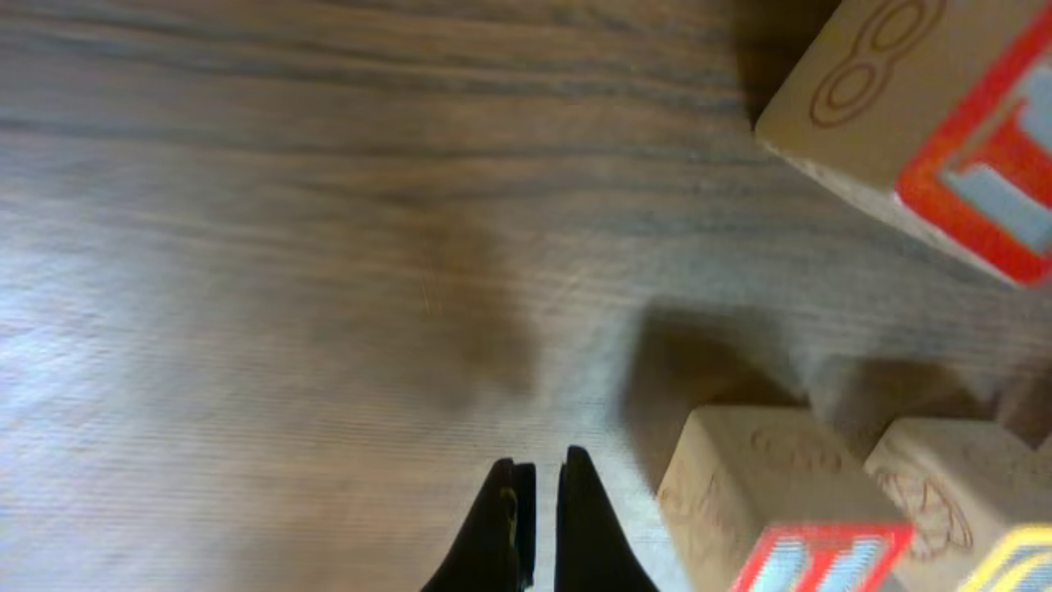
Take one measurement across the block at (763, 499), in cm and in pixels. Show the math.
Actual size: about 4.4 cm
Opposite edges: (659, 499), (886, 499)
Size in the image = 886 - 659 = 227 px
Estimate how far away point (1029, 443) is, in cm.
13.4
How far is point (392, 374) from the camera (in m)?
0.099
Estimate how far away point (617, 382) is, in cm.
10.7
